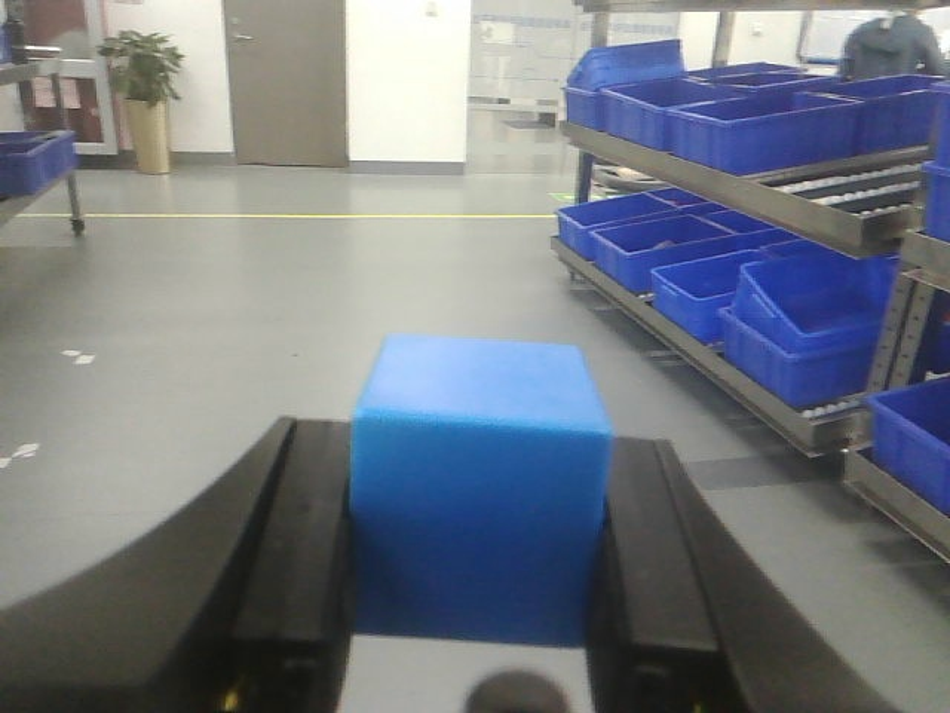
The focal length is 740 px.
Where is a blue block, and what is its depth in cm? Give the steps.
Location: (483, 437)
Edges: (352, 481), (603, 498)
Size in the image = √((603 - 352)² + (498 - 481)²) = 252 px
Physical size ≈ 3.2 cm
Depth = focal length · physical size / size in the image = 740 · 3.2 / 252 = 9.4 cm
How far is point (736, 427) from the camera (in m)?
2.223
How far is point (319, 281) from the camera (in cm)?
330.9
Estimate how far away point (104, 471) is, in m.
1.912
